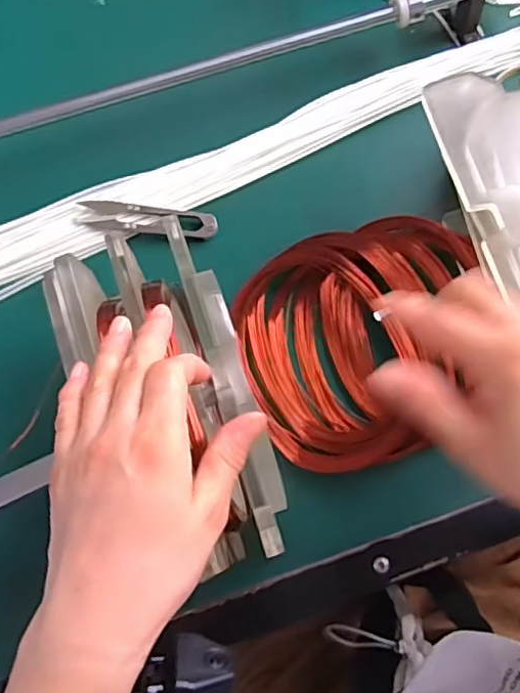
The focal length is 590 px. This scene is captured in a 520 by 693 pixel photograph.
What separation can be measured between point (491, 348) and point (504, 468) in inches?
1.98

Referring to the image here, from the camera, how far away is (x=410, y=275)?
1.305ft

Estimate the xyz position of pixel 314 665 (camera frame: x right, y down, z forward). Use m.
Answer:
(0.053, 0.288, 0.534)

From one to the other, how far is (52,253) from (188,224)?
105 millimetres

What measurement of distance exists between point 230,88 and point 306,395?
30.1cm

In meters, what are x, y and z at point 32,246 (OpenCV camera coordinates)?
(-0.167, -0.076, 0.469)

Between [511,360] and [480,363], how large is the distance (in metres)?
0.012

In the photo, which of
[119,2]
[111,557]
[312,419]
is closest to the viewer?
[111,557]

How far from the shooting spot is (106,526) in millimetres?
253

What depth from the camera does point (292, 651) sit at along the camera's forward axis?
542 mm

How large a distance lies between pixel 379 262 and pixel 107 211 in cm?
21.2

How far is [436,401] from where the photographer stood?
9.52 inches

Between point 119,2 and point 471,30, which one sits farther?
point 119,2

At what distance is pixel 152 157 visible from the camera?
1.846ft

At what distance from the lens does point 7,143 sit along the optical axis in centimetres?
51.8

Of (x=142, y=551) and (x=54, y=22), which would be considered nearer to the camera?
(x=142, y=551)

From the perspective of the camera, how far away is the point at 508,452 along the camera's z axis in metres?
0.232

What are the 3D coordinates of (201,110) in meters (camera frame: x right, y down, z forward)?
(-0.050, -0.217, 0.549)

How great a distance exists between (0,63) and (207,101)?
0.187 m

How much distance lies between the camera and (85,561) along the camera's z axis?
0.251m

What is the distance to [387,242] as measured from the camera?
410mm

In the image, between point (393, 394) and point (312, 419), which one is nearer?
point (393, 394)

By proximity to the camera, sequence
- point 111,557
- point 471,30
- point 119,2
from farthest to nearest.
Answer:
point 119,2
point 471,30
point 111,557
